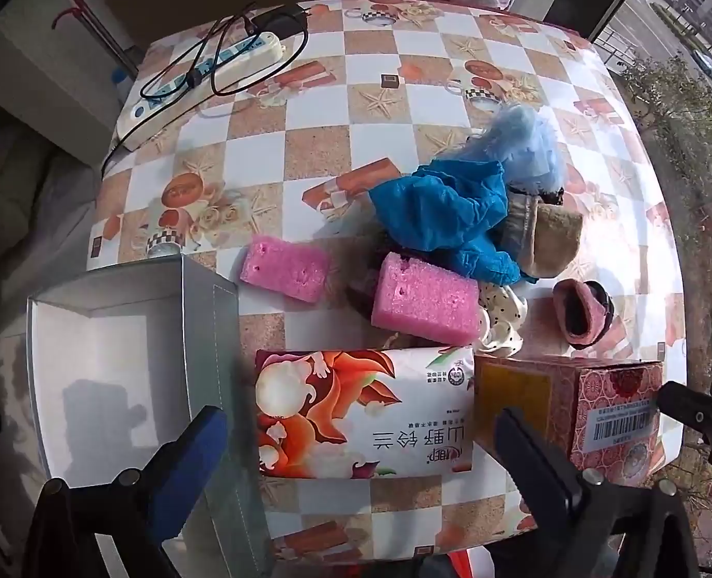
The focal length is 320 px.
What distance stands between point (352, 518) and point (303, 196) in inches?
11.97

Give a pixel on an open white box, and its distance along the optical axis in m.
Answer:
(126, 359), 0.260 m

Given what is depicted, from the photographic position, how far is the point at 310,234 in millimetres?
281

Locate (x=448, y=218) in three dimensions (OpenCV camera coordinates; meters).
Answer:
(0.057, -0.044, 0.186)

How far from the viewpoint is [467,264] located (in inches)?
8.23

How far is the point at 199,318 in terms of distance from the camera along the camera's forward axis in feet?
0.63

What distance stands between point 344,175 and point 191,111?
8.71 inches

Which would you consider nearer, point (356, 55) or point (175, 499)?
point (175, 499)

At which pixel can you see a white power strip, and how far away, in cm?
[204, 88], 29.1 cm

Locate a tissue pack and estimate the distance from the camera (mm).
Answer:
(363,413), 193 mm

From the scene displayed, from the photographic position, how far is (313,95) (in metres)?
0.31

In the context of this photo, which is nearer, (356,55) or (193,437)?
(193,437)

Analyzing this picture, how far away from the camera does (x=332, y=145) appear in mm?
295

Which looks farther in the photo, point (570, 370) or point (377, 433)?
point (377, 433)

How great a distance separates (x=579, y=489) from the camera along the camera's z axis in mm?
52

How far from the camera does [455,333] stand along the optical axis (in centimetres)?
19.6

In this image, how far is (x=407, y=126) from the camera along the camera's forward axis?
299mm

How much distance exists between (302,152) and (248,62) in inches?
6.17

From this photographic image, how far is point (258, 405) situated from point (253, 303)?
10.3 cm

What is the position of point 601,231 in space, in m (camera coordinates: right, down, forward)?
(0.281, -0.074, 0.281)
